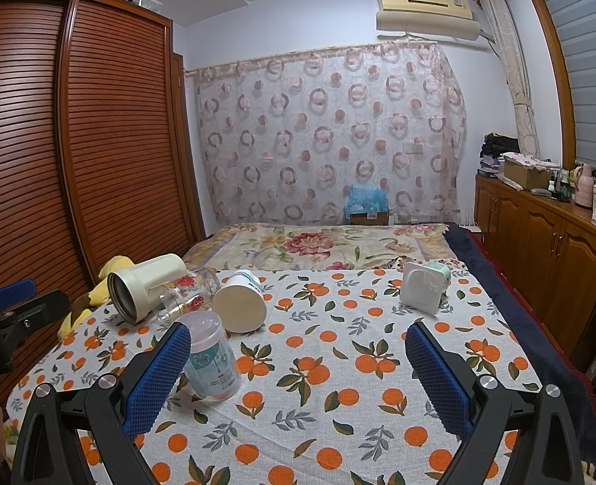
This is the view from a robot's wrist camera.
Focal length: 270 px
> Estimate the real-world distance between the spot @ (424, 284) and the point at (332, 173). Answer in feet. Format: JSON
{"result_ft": 6.4}
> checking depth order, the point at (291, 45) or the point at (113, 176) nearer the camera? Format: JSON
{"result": "point at (113, 176)"}
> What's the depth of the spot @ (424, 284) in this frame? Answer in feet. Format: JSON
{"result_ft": 1.1}
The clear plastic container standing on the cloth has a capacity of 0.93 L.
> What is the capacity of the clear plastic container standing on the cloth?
0.93 L
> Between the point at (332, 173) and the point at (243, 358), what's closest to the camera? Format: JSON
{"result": "point at (243, 358)"}
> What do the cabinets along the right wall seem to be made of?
They seem to be made of wood.
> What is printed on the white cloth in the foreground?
Orange fruits and leaves
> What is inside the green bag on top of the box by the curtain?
The bag by the curtain is blue, not green, and its contents can't be made out.
